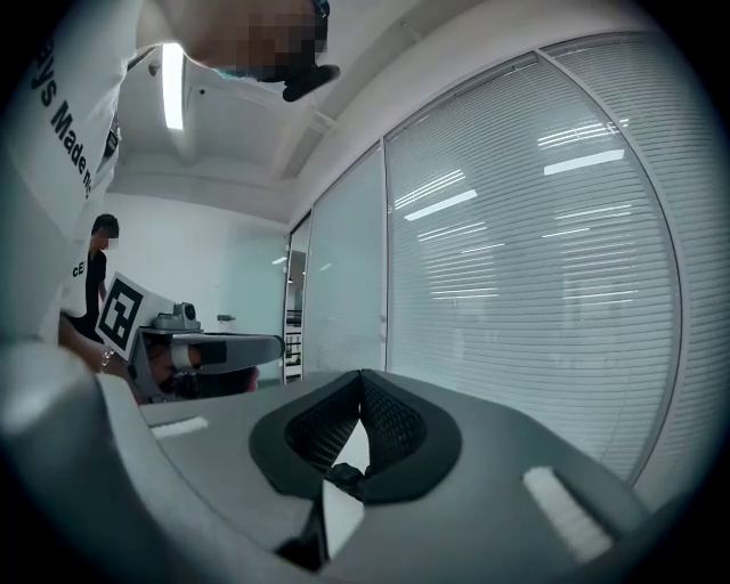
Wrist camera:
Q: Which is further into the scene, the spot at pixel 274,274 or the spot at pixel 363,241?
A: the spot at pixel 274,274
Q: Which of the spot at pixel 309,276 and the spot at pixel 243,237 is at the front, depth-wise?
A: the spot at pixel 309,276
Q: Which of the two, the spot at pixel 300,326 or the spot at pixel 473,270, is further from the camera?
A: the spot at pixel 300,326
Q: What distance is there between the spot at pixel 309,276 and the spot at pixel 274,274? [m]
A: approx. 1.36 m
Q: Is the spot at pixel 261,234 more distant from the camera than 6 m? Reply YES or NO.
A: NO
